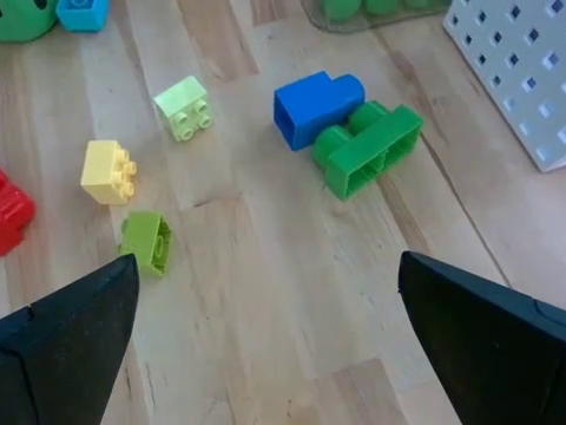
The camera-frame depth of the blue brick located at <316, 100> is 9.8 inches.
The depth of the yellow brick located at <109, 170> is 9.4 inches.
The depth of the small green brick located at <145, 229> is 8.7 inches.
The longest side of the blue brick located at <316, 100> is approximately 2.4 inches.
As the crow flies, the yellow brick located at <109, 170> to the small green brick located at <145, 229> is 1.9 inches.
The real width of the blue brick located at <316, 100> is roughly 1.4 inches.
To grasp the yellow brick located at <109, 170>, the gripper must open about 1.4 inches.
